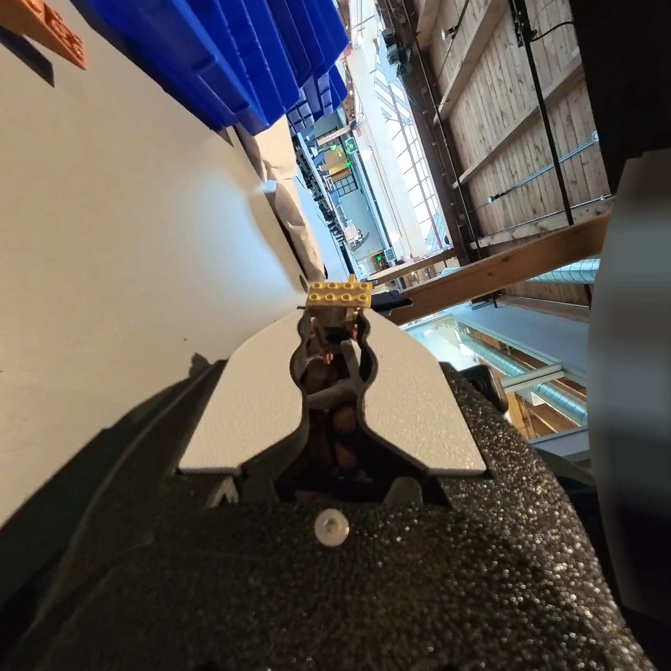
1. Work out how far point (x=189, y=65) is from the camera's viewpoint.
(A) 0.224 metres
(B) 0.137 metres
(A)
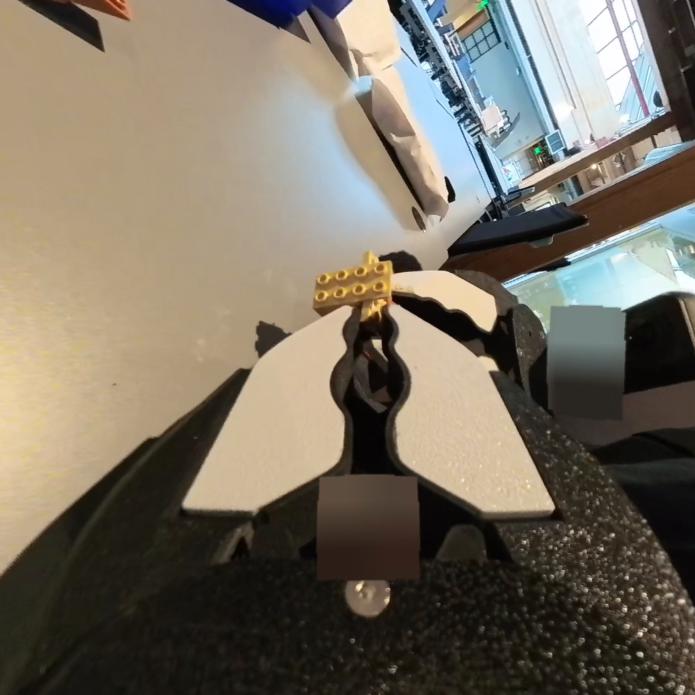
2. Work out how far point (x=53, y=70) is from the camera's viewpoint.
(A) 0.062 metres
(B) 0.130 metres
(B)
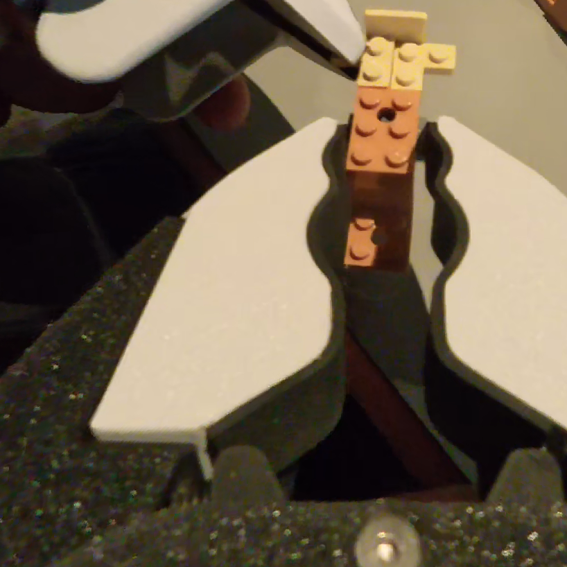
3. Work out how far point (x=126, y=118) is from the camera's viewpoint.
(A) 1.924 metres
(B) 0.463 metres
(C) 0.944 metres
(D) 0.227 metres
(D)
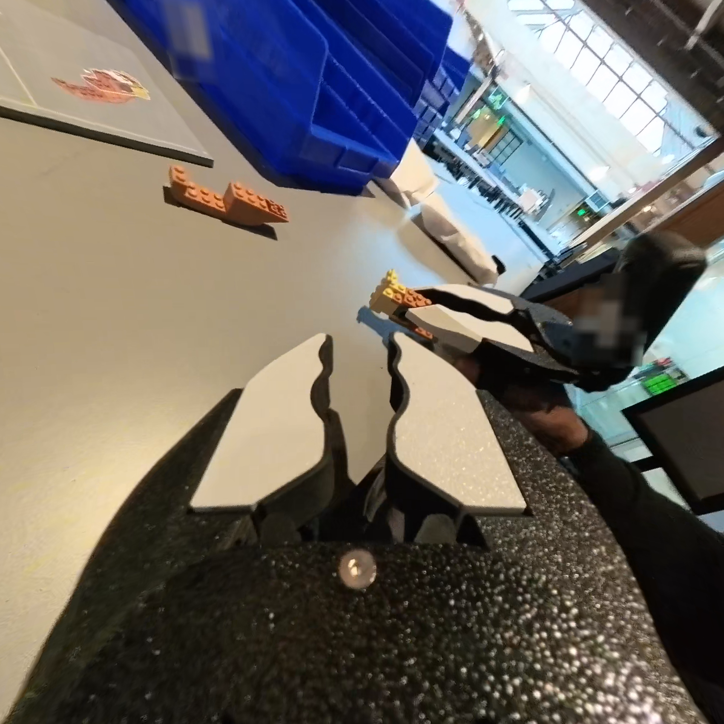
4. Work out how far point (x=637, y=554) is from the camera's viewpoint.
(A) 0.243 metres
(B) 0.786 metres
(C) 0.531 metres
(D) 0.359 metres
(A)
